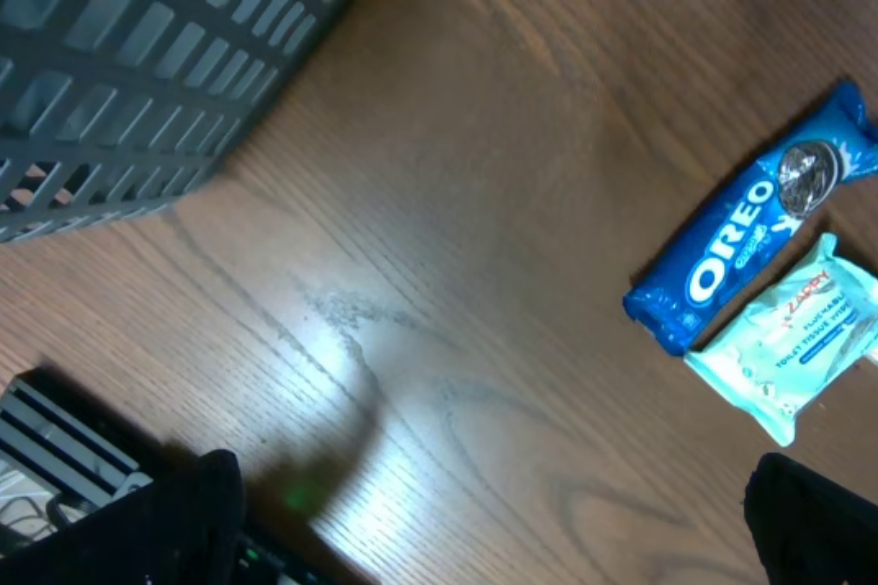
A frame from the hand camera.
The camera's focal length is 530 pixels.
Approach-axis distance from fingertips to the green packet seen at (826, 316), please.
21.4 cm along the approach axis.
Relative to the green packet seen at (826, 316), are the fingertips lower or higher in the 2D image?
In the 2D image, the fingertips appear lower than the green packet seen at (826, 316).
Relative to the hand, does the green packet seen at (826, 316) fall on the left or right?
Right, no doubt.
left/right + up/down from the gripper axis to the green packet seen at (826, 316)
Move 20.5 cm right and 8.1 cm down.
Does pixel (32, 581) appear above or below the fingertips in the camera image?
Pixel (32, 581) appears below the fingertips in the camera image.
